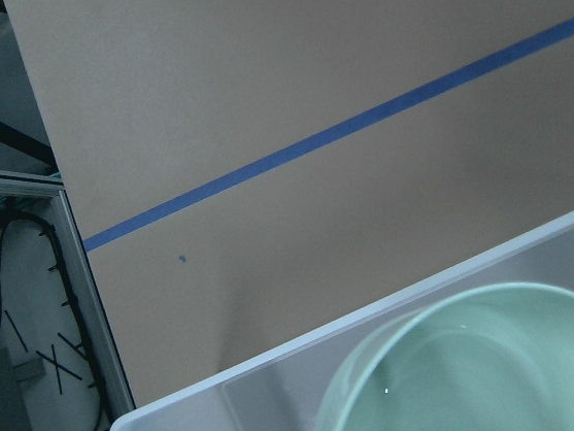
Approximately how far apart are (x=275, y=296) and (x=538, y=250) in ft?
0.553

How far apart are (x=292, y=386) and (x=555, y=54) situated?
268 millimetres

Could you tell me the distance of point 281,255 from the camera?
1.098ft

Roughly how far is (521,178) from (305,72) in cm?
15.6

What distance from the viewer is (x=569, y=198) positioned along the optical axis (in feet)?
0.930

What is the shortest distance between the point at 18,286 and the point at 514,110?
1.349 metres

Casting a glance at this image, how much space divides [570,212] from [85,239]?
0.341 metres

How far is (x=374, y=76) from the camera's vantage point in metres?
0.318

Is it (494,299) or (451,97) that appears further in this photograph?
(451,97)

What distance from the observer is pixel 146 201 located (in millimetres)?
367

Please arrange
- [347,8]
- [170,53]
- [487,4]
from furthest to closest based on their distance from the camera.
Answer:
[170,53]
[347,8]
[487,4]

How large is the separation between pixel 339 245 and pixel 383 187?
4.9cm

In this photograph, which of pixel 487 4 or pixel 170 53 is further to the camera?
pixel 170 53

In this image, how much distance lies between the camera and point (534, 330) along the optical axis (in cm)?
21.1

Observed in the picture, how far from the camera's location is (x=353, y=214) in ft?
1.052

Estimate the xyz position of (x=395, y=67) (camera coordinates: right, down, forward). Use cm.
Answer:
(7.1, -9.7, 31.5)

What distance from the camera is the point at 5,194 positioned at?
111.9 cm

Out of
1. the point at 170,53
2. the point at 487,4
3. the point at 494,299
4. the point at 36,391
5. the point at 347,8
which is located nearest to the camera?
the point at 494,299

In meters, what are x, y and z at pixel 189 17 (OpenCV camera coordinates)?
(-0.074, -0.150, 0.359)

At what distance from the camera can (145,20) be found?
1.215 ft

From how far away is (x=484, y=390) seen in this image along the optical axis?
0.226 meters

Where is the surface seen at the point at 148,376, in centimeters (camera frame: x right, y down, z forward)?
(-10.4, 12.2, 36.3)

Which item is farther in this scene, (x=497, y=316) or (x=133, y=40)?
(x=133, y=40)
